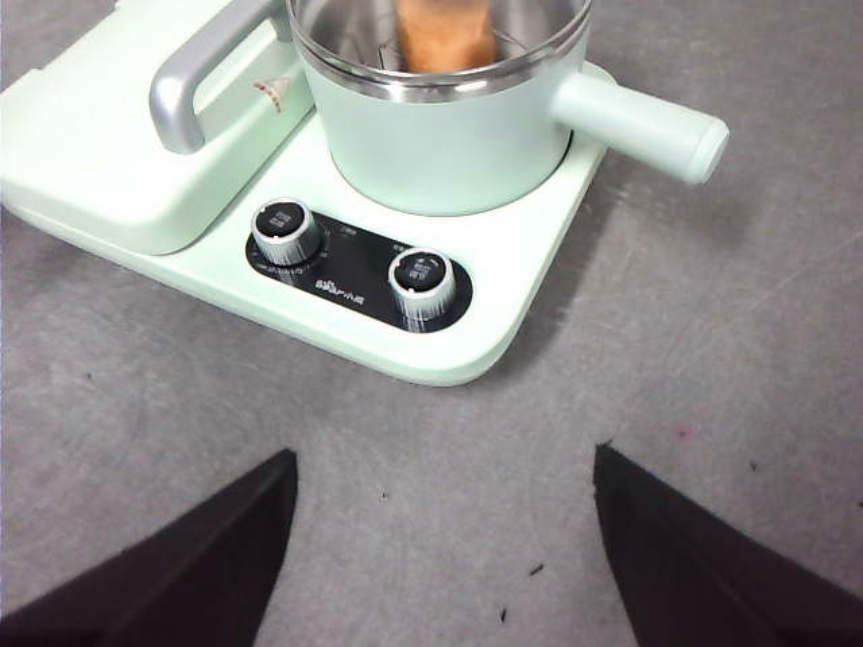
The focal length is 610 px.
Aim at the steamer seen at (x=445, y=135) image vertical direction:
Up.
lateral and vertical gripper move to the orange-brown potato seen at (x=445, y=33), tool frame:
0.1 centimetres to the right; 9.7 centimetres up.
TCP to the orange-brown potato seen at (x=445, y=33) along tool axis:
24.4 centimetres.
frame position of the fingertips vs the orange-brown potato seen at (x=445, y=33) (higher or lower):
Lower.
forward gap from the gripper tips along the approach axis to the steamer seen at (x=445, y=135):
20.7 centimetres.
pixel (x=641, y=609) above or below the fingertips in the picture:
Below.
